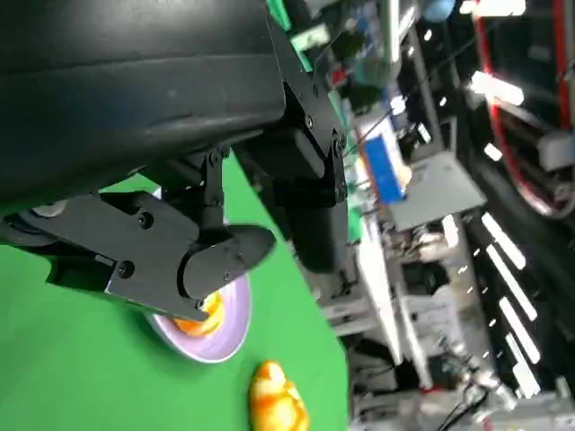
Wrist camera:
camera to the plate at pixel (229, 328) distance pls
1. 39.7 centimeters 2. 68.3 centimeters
1. 39.7 centimeters
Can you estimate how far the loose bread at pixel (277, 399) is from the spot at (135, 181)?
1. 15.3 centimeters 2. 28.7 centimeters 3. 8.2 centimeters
2. 28.7 centimeters
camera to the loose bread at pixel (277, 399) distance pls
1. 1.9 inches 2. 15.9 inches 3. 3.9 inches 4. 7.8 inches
2. 15.9 inches
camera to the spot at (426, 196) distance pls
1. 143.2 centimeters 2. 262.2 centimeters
1. 143.2 centimeters
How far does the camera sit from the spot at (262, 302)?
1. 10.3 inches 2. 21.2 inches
2. 21.2 inches
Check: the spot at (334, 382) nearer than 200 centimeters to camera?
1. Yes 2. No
1. Yes
